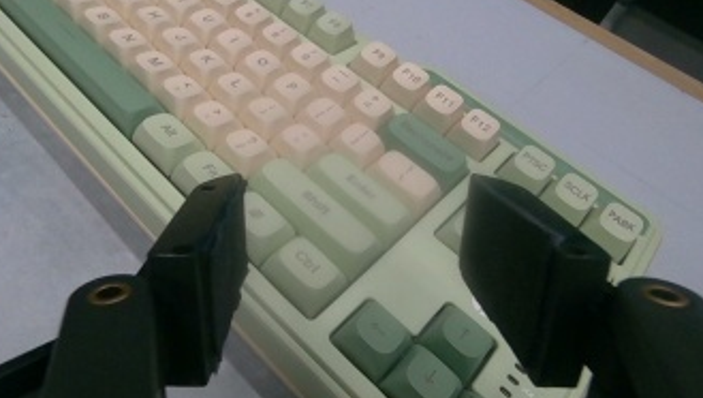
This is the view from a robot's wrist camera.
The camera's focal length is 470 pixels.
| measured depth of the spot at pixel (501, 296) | 0.093 m. |
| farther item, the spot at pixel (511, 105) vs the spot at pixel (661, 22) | The spot at pixel (661, 22). |
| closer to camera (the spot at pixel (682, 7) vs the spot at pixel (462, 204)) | The spot at pixel (462, 204). |
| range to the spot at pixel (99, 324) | 0.061 m. |
